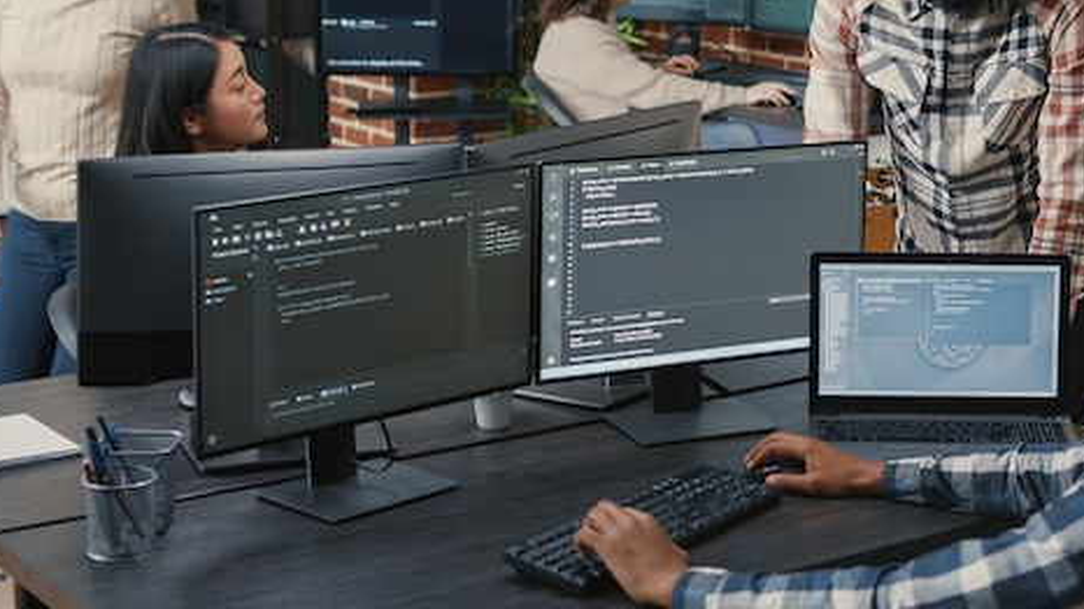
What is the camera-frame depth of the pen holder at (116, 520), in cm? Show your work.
Edge pixels: (122, 468), (122, 561)
Real size across the view ≈ 11.2 cm
Apparent size = 561 - 468 = 93 px
Focal length ≈ 2050 px
Depth = focal length · real size / apparent size = 2050 · 11.2 / 93 = 246.9 cm
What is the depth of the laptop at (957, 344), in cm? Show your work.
Edge pixels: (810, 354), (1064, 354)
Real size across the view ≈ 37.0 cm
Apparent size = 1064 - 810 = 254 px
Depth = focal length · real size / apparent size = 2050 · 37.0 / 254 = 298.6 cm
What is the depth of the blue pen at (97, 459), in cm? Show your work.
Edge pixels: (88, 426), (104, 484)
Real size across the view ≈ 7.5 cm
Apparent size = √((104 - 88)² + (484 - 426)²) = 60 px
Depth = focal length · real size / apparent size = 2050 · 7.5 / 60 = 256.2 cm
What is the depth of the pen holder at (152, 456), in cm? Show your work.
Edge pixels: (166, 429), (162, 535)
Real size across the view ≈ 13.4 cm
Apparent size = √((166 - 162)² + (535 - 429)²) = 106 px
Depth = focal length · real size / apparent size = 2050 · 13.4 / 106 = 259.2 cm
